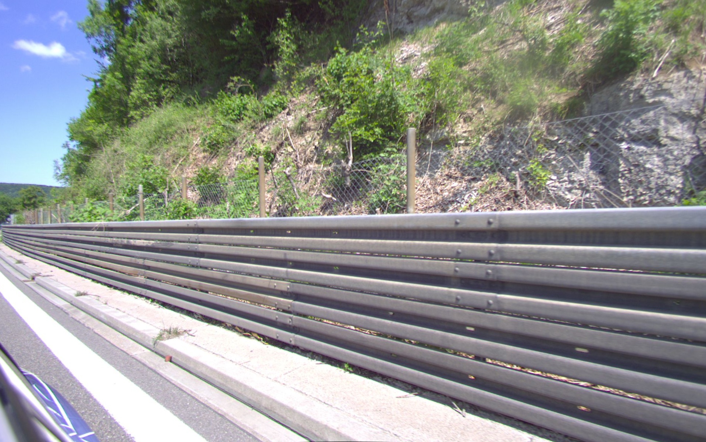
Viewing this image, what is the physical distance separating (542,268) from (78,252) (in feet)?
35.5

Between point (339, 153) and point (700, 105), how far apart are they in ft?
18.5

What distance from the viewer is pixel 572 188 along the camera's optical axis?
4.88 metres

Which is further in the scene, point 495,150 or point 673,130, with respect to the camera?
point 495,150

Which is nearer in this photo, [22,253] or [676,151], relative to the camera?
[676,151]

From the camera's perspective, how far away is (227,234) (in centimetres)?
444

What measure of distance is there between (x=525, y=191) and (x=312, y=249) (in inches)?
133

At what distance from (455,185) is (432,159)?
838 mm

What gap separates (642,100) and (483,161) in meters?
2.04

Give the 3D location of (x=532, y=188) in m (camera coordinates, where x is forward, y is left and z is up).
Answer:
(5.18, -2.61, 0.42)

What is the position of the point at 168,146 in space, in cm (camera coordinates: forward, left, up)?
(1609, 782, 314)

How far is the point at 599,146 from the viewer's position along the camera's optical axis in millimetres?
4808

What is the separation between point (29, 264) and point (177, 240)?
12.3 meters

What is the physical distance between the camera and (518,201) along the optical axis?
5.17 metres

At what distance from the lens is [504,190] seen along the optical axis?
5.42m

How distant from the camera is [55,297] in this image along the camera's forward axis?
7.81 meters

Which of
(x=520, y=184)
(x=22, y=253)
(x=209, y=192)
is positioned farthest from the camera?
(x=22, y=253)

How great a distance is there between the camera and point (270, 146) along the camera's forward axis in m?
10.0

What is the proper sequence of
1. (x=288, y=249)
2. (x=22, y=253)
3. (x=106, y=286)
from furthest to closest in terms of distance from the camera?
(x=22, y=253) → (x=106, y=286) → (x=288, y=249)

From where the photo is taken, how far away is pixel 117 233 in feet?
23.6

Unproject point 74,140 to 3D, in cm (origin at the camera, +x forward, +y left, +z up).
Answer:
(4093, 3053, 861)

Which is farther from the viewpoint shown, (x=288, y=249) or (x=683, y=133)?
(x=683, y=133)

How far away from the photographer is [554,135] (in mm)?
5061
